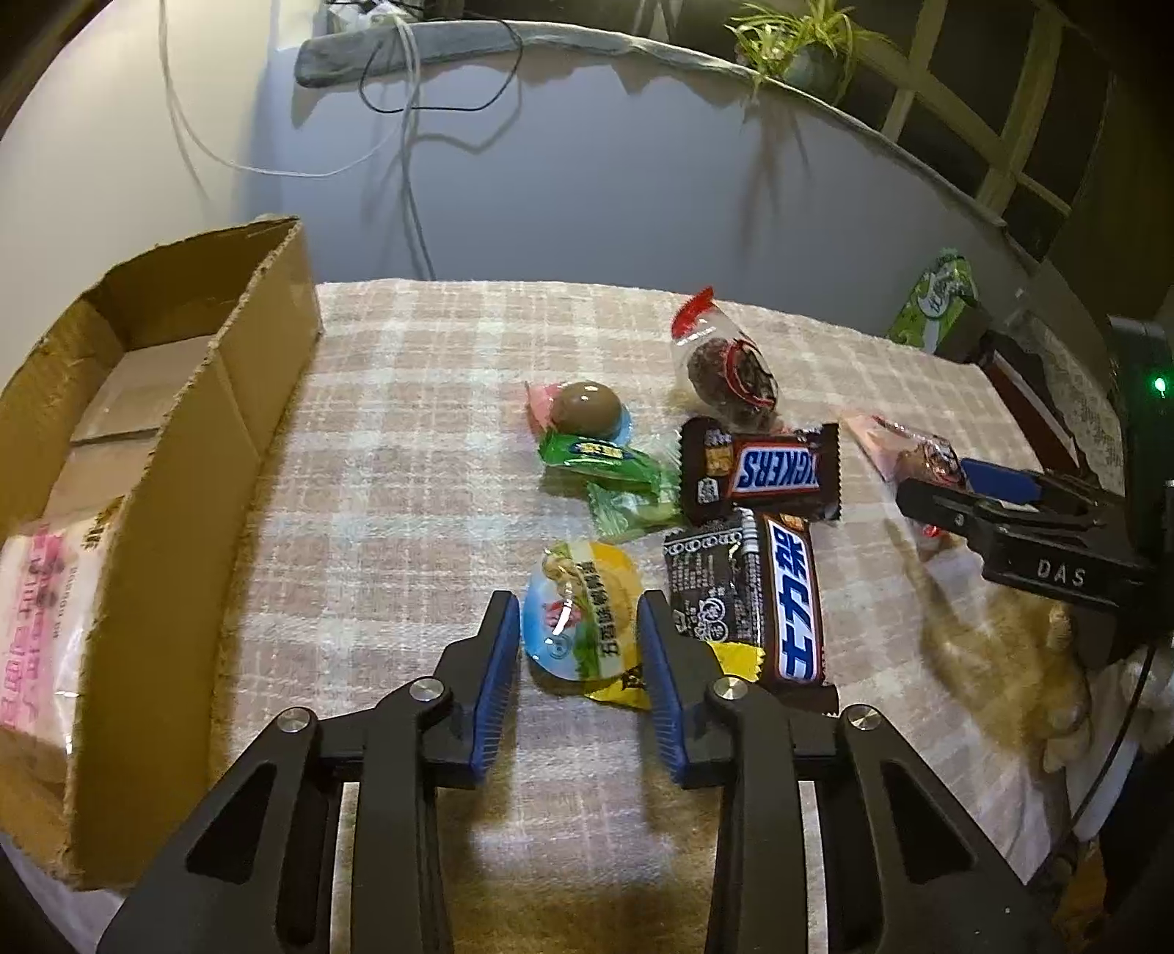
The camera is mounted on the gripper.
The brown egg-shaped snack is approximately 2.7 centimeters in width.
From the viewpoint of this photo, the cardboard box located at [238, 286] is 17.2 centimeters away.
Looking through the camera, the brown egg-shaped snack is about 16.9 centimeters away.
